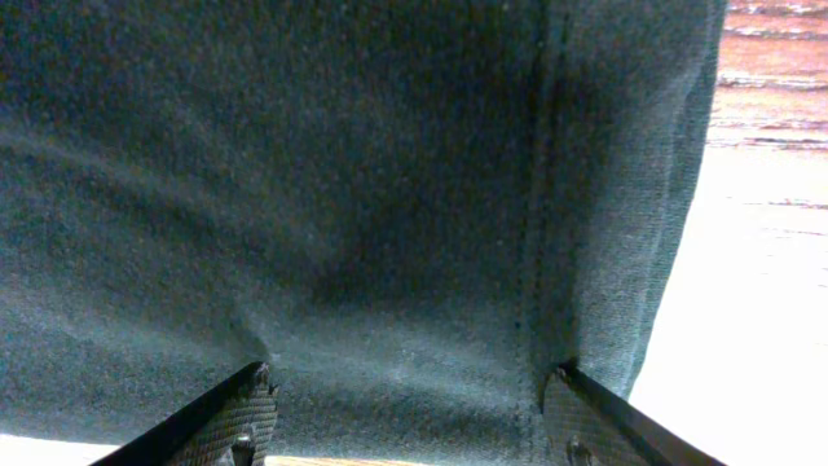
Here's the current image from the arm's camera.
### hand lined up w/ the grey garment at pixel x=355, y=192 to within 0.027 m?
no

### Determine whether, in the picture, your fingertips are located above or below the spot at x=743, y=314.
below

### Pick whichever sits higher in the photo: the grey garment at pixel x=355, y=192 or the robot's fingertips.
the grey garment at pixel x=355, y=192

